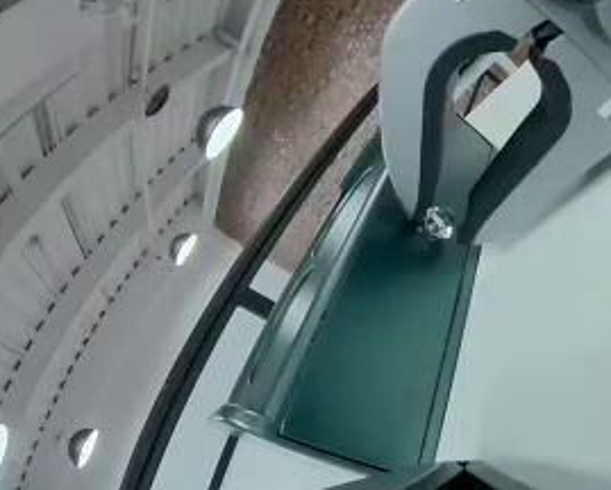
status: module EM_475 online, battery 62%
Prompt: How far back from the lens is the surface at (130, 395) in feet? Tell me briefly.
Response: It's about 13 feet away.

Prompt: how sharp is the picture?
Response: a bit soft and low-res

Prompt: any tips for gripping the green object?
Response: grip it gently by an edge

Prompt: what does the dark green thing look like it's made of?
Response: it looks like painted metal or smooth plastic.

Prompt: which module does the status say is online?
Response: EM_475

